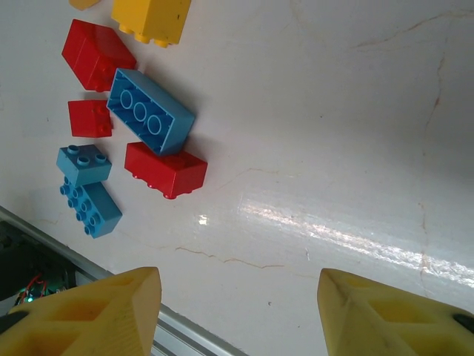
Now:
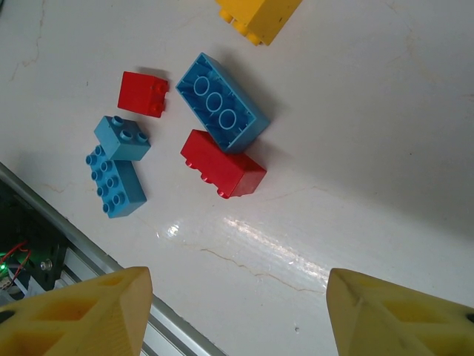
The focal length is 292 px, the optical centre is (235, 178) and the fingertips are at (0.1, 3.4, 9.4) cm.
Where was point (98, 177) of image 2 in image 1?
[74, 204]
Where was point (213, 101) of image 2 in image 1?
[139, 111]
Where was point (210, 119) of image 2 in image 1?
[143, 128]
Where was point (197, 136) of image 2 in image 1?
[131, 148]
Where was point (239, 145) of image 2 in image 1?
[172, 146]
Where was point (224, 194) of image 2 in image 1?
[168, 196]
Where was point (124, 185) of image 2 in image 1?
[96, 206]
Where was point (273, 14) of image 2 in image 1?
[166, 15]
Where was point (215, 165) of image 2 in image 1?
[153, 171]
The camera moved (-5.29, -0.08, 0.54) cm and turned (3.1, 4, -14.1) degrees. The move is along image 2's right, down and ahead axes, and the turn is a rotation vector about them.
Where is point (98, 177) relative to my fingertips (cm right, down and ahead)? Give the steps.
In image 1: (74, 204)
Lens distortion: small
With the camera's turn undone = (74, 204) rotated by (-3.1, -4, 14.1) degrees = (42, 177)
Disparity in x = 42 - 98 = -56 px
Pixels from centre = 42 - 235 = -193 px
Depth = (focal length * move right - pixels from centre * move ahead) / disparity = (292 * (-5.29) - (-193) * 0.54) / (-56) = (-1544.68 - (-104.22)) / (-56) = -1440.46 / (-56) = 25.7 cm
Right of the camera: about -12.2 cm
Down from the camera: about 0.0 cm
From the fingertips = (right, down, depth) - fingertips = (-12.2, 0.0, 25.7) - (0.1, 3.4, 9.4) = (-12.3, -3.4, 16.3) cm
Between the fingers? no
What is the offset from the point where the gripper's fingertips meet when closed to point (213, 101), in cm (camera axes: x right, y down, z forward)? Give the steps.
In image 1: (139, 111)
Lens distortion: small
With the camera's turn undone = (139, 111) rotated by (-3.1, -4, 14.1) degrees = (135, 102)
Disparity in x = 135 - 213 = -78 px
Pixels from centre = 135 - 235 = -100 px
Depth = (focal length * move right - pixels from centre * move ahead) / disparity = (292 * (-5.29) - (-100) * 0.54) / (-78) = (-1544.68 - (-54)) / (-78) = -1490.68 / (-78) = 19.1 cm
Right of the camera = (x - centre x) * depth / focal length = (213 - 235) * 19.1 / 292 = -1.4 cm
Down from the camera = (y - centre y) * depth / focal length = (101 - 178) * 19.1 / 292 = -5.0 cm
From the fingertips = (right, down, depth) - fingertips = (-1.4, -5.0, 19.1) - (0.1, 3.4, 9.4) = (-1.5, -8.4, 9.7) cm
Between the fingers? no
